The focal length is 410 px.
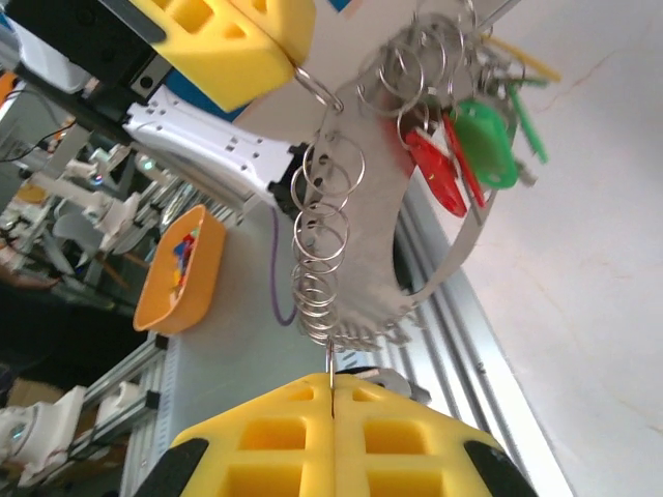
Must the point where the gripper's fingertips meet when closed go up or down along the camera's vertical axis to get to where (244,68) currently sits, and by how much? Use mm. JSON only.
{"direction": "up", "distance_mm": 88}

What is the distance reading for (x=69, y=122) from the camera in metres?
0.77

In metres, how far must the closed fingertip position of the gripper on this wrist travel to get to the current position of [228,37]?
0.10

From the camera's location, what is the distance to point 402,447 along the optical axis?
72 millimetres

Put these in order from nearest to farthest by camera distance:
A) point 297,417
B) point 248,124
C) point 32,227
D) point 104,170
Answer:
point 297,417, point 248,124, point 104,170, point 32,227

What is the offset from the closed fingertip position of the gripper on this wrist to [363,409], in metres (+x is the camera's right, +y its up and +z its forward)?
(0.005, 0.005, -0.021)

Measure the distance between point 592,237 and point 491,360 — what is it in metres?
0.13

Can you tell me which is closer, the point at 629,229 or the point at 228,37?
the point at 228,37

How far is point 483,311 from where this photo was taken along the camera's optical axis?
373mm

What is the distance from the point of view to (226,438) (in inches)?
2.51

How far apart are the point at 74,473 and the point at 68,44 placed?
3.066 ft

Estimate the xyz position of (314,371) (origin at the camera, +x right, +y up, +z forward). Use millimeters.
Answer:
(-18, -144, 479)

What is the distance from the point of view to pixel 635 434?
26.2 cm

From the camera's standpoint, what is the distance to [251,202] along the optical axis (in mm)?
802

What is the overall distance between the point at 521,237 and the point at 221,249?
547mm

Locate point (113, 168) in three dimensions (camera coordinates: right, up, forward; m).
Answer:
(-0.612, 0.228, 1.146)

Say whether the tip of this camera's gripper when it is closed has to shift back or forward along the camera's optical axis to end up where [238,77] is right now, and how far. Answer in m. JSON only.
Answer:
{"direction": "forward", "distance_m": 0.032}

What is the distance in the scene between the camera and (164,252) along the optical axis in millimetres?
843

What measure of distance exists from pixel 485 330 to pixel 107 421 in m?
0.69

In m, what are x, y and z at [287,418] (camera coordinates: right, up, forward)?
(-0.007, -0.030, 0.071)

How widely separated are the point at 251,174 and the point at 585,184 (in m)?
0.32

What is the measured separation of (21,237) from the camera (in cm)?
324.7

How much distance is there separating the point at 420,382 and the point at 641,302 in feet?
0.62

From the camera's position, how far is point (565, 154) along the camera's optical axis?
39.1 centimetres

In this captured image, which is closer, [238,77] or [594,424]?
[238,77]

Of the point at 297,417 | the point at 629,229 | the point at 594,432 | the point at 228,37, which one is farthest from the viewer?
the point at 629,229

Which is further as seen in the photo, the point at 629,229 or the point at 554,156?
the point at 554,156
